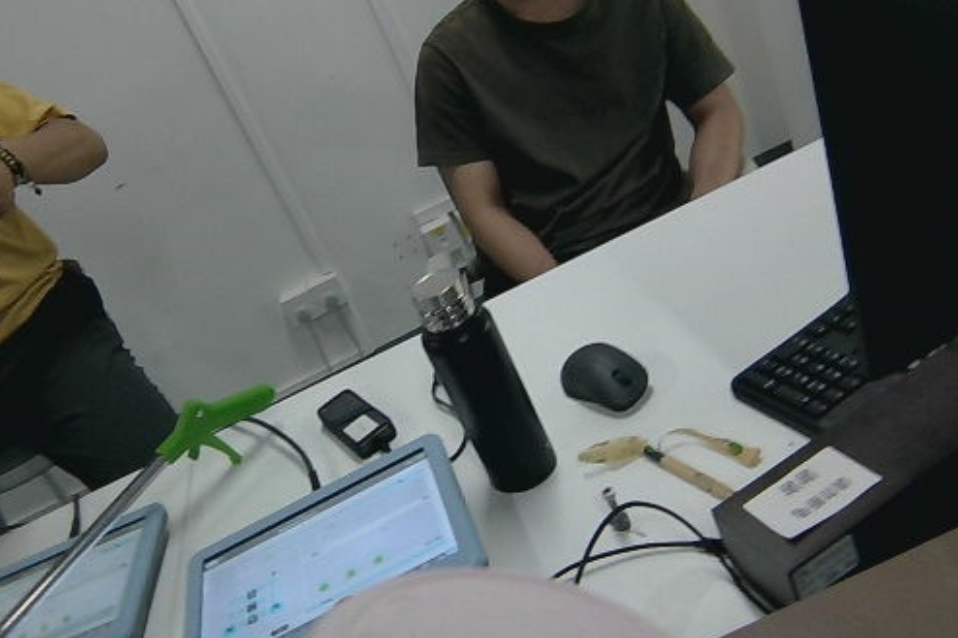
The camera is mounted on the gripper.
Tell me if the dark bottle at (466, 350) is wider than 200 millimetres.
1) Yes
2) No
2) No

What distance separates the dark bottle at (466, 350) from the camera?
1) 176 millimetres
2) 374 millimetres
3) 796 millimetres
3) 796 millimetres

